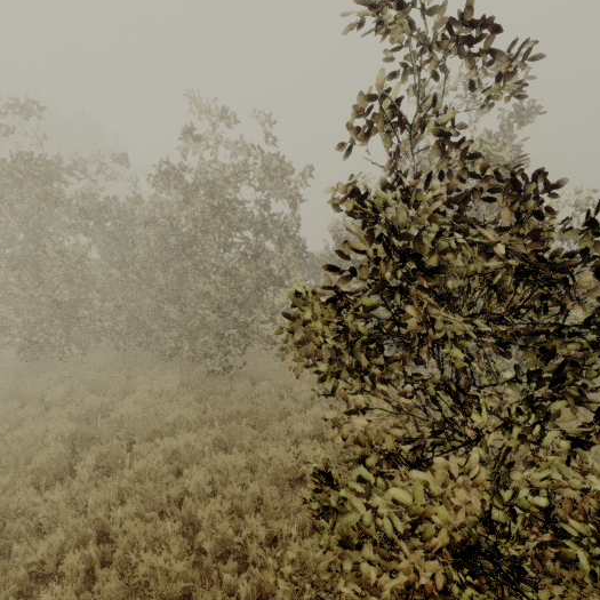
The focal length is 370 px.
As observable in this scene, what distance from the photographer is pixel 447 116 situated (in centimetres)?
187

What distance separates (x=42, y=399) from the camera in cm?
959

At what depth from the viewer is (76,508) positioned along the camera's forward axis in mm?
5020

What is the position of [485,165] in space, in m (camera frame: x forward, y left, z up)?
(1.95, -0.92, 0.67)

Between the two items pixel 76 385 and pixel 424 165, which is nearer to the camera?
pixel 424 165

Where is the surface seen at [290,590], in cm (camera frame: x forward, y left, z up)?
(380, 10, -314)

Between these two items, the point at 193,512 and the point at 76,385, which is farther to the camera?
the point at 76,385

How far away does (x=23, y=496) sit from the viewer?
17.5ft

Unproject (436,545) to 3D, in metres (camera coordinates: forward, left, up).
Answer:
(0.78, -0.29, -0.53)

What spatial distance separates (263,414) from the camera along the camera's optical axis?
25.2 feet

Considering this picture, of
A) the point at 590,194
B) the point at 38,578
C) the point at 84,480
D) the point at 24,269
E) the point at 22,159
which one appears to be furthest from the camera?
the point at 24,269

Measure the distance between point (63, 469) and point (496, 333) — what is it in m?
7.36

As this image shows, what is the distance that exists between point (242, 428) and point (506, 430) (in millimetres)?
6759

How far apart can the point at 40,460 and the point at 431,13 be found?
7.50 meters

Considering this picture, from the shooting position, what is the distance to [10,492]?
17.5ft

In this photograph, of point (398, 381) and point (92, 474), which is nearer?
point (398, 381)

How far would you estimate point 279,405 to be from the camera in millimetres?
8618

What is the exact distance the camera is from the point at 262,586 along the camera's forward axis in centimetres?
415

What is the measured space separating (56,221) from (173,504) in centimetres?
875

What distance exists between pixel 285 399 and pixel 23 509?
556 centimetres

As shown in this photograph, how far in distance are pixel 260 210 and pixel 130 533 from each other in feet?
22.4

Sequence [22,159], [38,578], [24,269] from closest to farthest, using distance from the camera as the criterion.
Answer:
1. [38,578]
2. [22,159]
3. [24,269]

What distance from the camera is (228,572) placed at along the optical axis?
14.3ft
